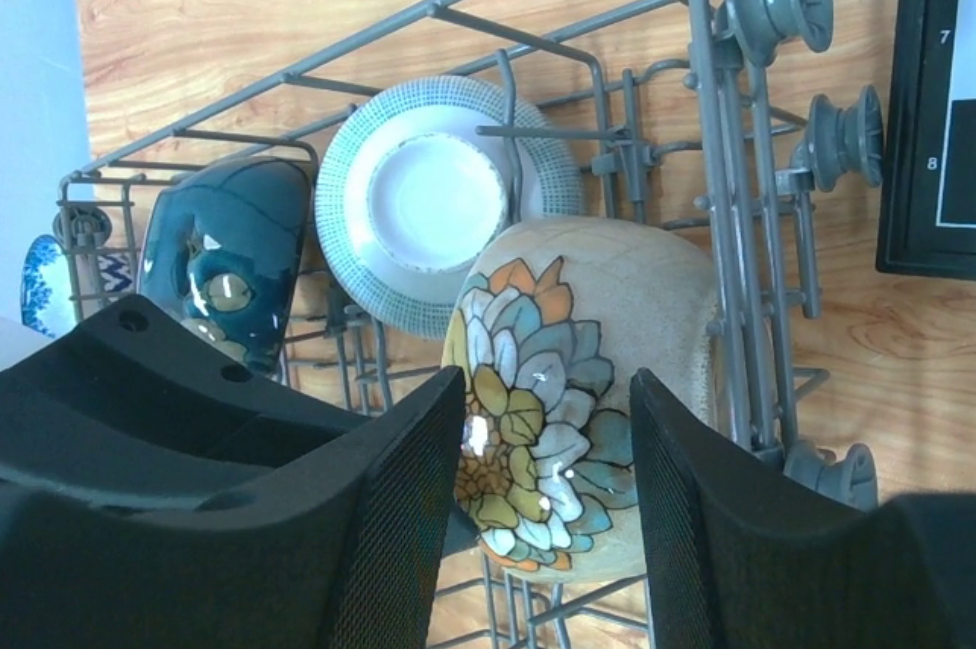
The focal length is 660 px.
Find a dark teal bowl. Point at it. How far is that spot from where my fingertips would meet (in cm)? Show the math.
Where the fingertips would meet: pixel (546, 380), depth: about 14.9 cm
Dark teal bowl: pixel (231, 216), depth: about 31.2 cm
Ahead = object depth - fingertip depth = 31.2 - 14.9 = 16.3 cm
Right of the fingertips: about -15.8 cm
Down from the fingertips: about -5.7 cm
Straight-line distance = sqrt(ahead^2 + right^2 + down^2) = sqrt(16.3^2 + (-15.8)^2 + (-5.7)^2) = 23.4 cm
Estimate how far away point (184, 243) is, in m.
0.306
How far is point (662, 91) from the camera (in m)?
0.259
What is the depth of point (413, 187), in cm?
22.6
